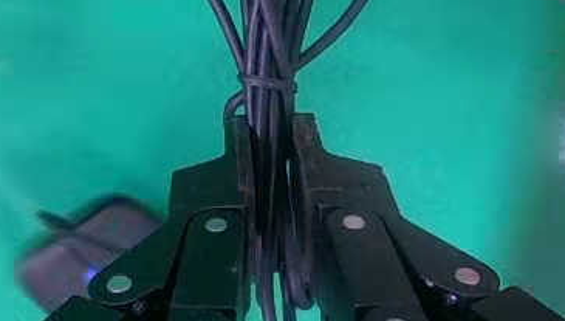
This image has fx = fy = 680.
Prompt: What's the camera's distance to point (42, 95) (centimetres)? Just the number.
Response: 25.4

Prompt: Pick the farther one: point (460, 151) or point (178, 121).
Response: point (460, 151)

Prompt: Is the camera closer to point (392, 92) than to point (6, 227)? Write 1 for yes and 0 for no.
Response: 0

